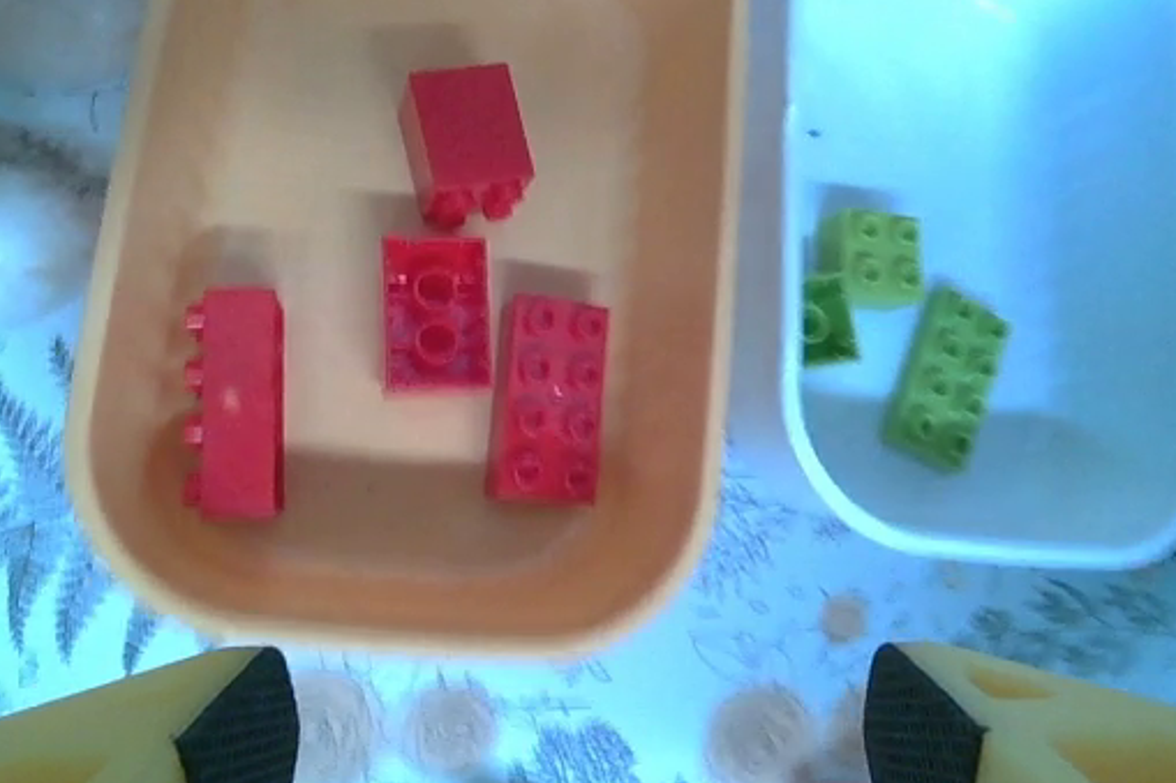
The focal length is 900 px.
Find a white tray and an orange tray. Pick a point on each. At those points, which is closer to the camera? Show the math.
White tray: pixel (994, 56), depth ≈ 37.2 cm
Orange tray: pixel (162, 100), depth ≈ 23.6 cm
Comparison: 23.6 < 37.2
Closer to the camera: orange tray
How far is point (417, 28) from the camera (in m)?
0.308
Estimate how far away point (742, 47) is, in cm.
27.1
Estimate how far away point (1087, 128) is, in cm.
35.4
